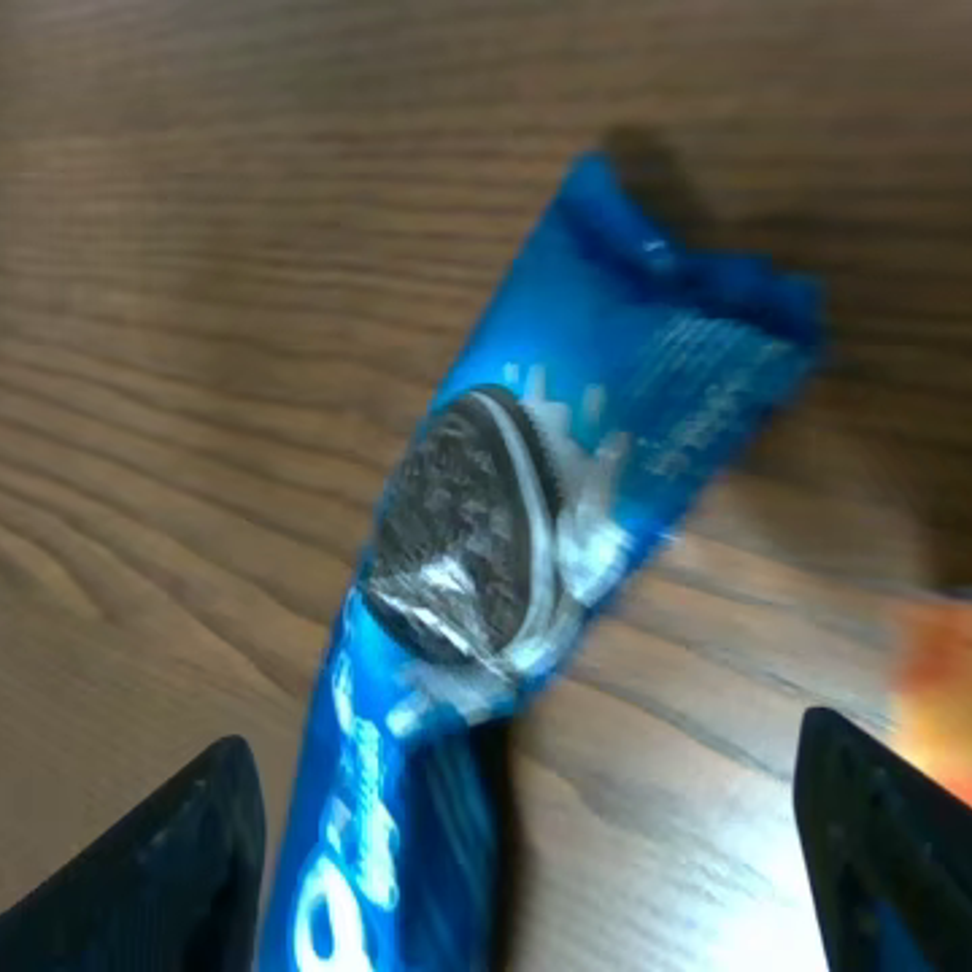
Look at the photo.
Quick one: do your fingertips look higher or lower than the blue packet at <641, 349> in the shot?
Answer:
lower
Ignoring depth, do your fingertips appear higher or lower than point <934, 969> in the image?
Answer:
higher
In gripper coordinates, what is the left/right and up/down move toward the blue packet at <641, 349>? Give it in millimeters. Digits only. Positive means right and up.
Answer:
[20, 34]
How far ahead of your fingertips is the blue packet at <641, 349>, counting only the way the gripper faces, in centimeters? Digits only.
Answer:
5.7
